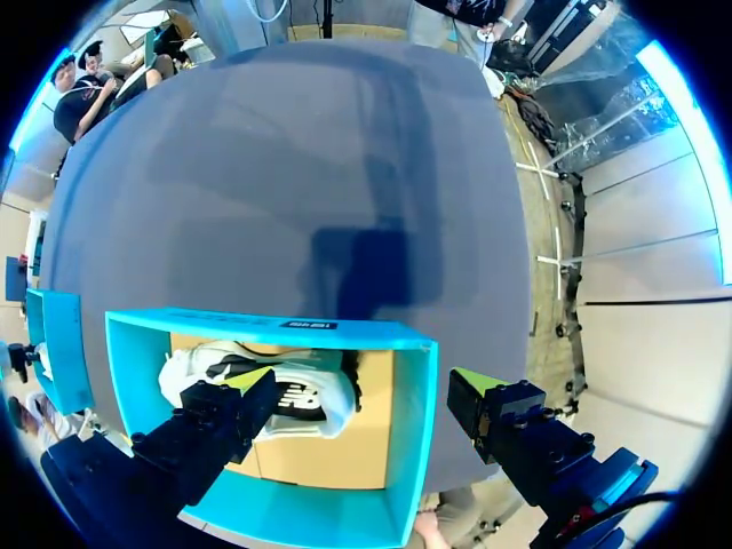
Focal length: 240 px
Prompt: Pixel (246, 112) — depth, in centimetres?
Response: Around 33.2 centimetres.

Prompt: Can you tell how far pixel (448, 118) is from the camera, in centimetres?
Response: Around 35.6 centimetres.

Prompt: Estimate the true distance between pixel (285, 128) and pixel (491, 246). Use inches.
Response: Around 15.3 inches.

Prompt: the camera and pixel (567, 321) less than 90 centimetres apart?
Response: No.

